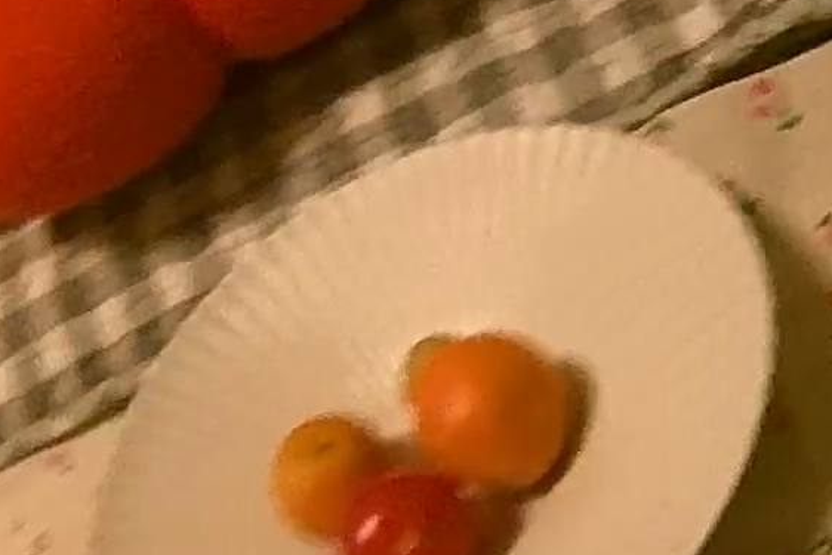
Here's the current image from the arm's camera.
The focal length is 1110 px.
Q: Ignoring left and right, is the white plate at pixel (600, 247) up or down from the orange fruit at pixel (493, 401) in the picture? Format: JSON
A: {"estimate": "up"}
Q: Would a finger opening of 8cm be wide enough for the orange fruit at pixel (493, 401)? Format: JSON
A: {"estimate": true}
Q: Horizontally speaking, does the white plate at pixel (600, 247) need to move left or right to be in the middle of the image? Format: JSON
A: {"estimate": "left"}
